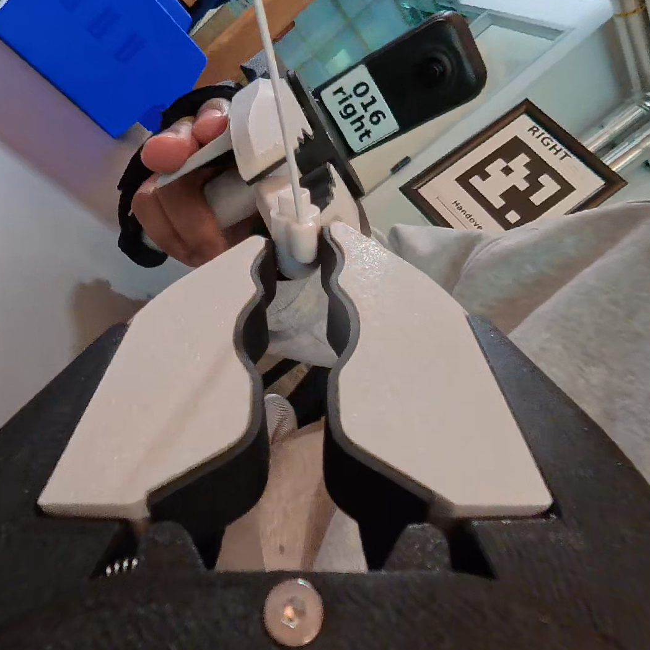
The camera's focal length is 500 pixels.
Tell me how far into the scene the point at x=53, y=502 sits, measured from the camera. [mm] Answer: 65 mm.
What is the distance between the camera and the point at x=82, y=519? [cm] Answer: 6.4 cm.
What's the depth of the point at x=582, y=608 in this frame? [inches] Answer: 2.3 in.
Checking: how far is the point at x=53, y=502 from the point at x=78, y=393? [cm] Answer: 1.9 cm.
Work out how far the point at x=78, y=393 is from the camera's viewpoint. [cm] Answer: 8.0 cm.
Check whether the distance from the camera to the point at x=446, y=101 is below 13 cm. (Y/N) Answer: N.
